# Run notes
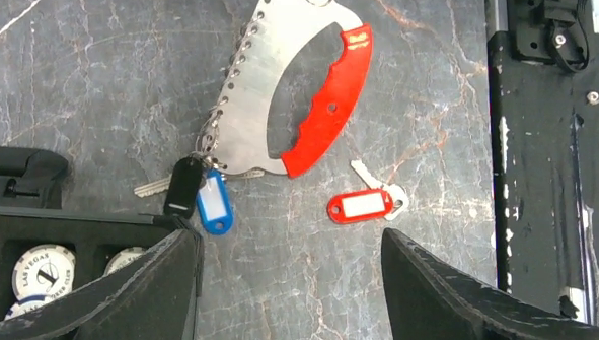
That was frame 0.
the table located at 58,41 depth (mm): 340
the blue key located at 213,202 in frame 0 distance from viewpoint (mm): 275
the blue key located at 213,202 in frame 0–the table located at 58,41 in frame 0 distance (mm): 191
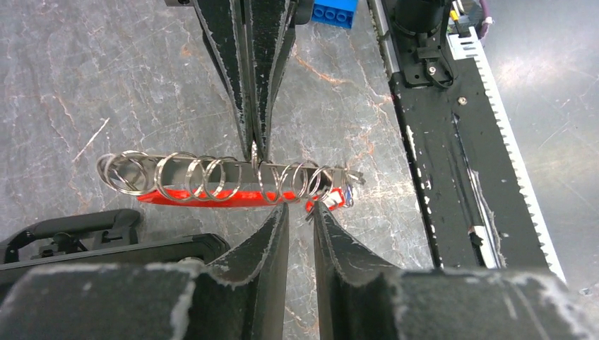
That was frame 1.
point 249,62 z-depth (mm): 125
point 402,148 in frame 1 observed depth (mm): 373
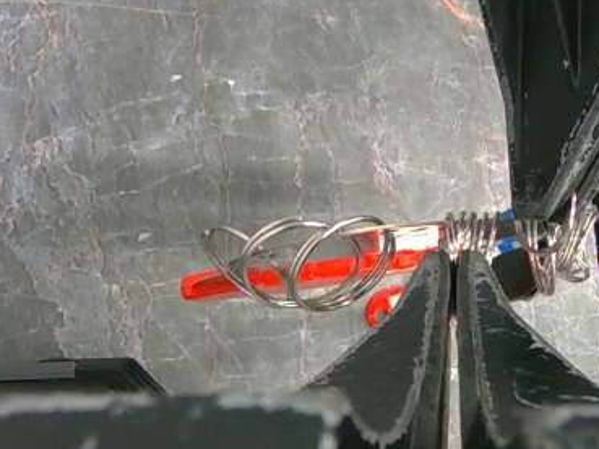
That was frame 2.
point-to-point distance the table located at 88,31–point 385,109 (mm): 136
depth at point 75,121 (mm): 318
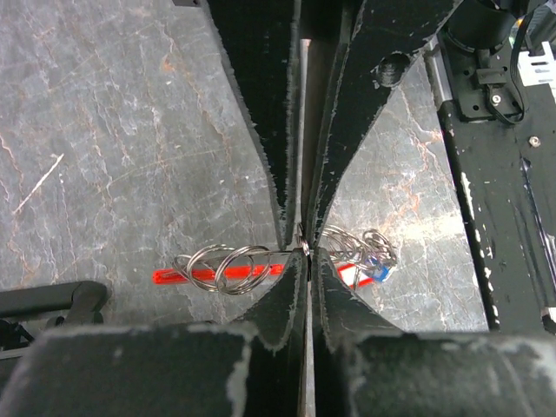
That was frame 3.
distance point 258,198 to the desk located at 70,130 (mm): 199
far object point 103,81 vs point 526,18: point 103,81
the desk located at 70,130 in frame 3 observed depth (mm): 388
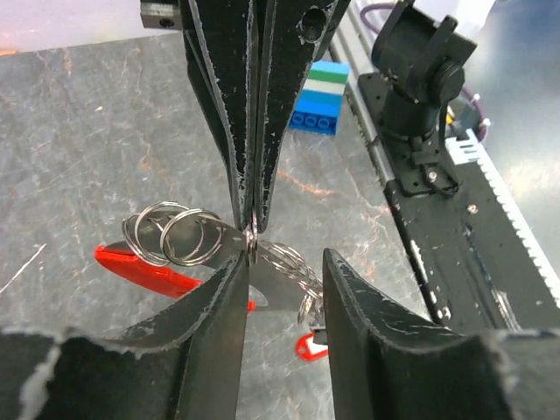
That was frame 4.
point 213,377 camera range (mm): 79
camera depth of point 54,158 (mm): 462
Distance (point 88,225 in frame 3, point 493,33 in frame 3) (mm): 419
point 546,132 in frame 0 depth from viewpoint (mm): 357
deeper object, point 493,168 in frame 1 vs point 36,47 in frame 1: point 36,47 in frame 1
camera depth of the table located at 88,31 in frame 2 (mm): 328
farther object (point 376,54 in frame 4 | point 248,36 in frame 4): point 376,54 in frame 4
